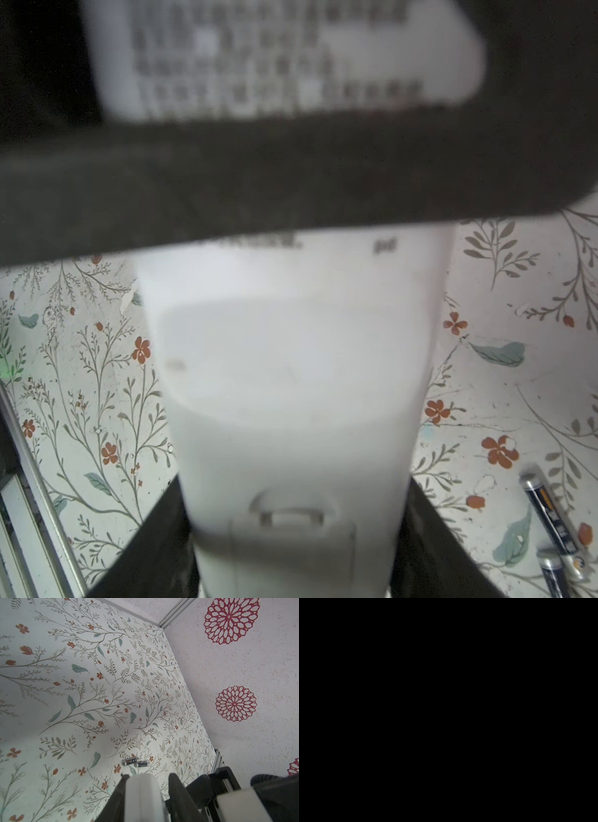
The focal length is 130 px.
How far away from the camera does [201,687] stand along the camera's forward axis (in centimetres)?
68.9

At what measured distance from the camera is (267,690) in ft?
1.777

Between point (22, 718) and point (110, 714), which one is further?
point (110, 714)

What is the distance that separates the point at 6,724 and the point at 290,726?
34.49 inches

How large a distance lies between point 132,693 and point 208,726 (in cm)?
54.7

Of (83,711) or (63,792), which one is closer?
(63,792)

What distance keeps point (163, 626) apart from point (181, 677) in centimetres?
28.9

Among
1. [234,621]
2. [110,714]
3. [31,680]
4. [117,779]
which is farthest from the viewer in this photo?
[234,621]

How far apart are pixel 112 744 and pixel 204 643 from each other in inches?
25.13

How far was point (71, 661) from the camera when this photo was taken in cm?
26.4

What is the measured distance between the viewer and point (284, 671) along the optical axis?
19.66 inches

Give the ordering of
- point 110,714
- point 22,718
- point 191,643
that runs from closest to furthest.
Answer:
1. point 22,718
2. point 110,714
3. point 191,643

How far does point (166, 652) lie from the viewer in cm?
61.5

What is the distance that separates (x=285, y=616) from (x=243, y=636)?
0.423 ft

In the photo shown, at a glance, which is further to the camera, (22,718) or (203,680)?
(203,680)

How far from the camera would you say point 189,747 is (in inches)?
19.56

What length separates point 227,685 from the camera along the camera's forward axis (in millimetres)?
623

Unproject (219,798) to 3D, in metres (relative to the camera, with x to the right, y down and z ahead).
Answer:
(0.041, 0.048, 0.073)

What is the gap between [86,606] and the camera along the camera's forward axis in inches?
13.38

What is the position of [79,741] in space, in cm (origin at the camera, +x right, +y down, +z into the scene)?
(-12.7, 5.4, 22.9)

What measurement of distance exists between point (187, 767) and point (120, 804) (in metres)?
0.434

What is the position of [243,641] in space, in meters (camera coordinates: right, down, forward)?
(0.415, -0.282, 0.545)

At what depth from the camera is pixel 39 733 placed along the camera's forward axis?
0.194 meters
